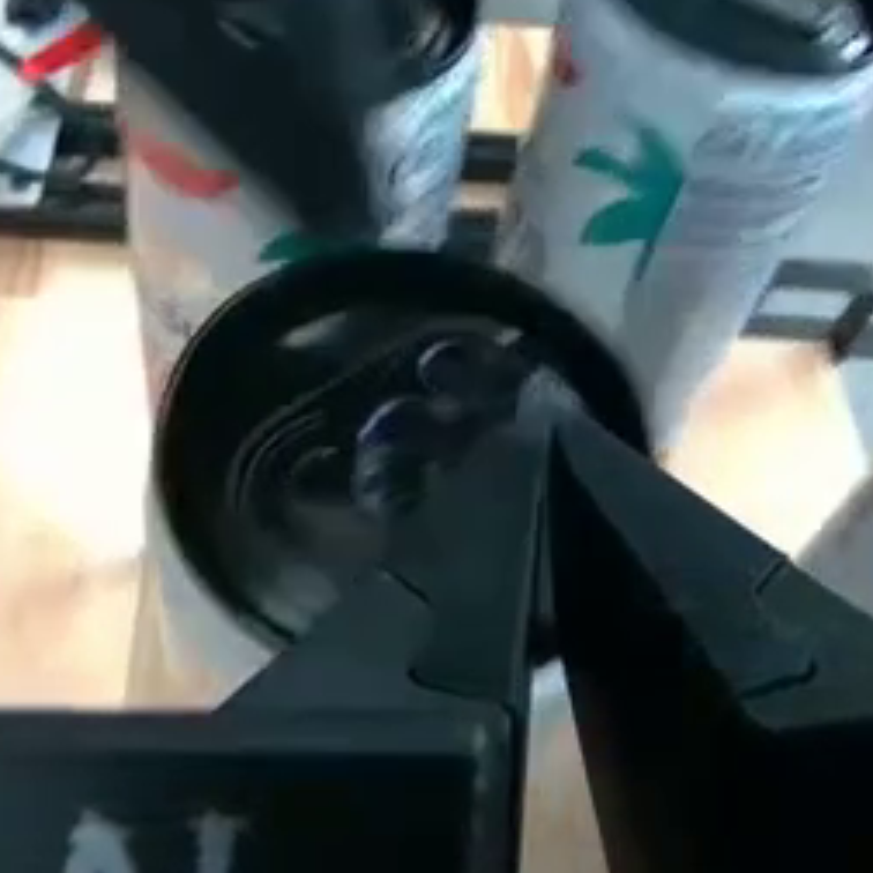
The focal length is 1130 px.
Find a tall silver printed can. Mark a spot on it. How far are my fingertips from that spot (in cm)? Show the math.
Where the fingertips would meet: pixel (563, 480), depth: about 10.9 cm
Tall silver printed can: pixel (725, 32), depth: about 17.9 cm
Forward = object depth - fingertip depth = 17.9 - 10.9 = 7.0 cm
Right of the fingertips: about 3.3 cm
Down from the fingertips: about -5.9 cm
Straight-line distance = sqrt(forward^2 + right^2 + down^2) = sqrt(7.0^2 + 3.3^2 + (-5.9)^2) = 9.7 cm
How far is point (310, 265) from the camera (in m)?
0.122
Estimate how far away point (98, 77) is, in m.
0.563
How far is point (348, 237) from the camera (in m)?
0.110
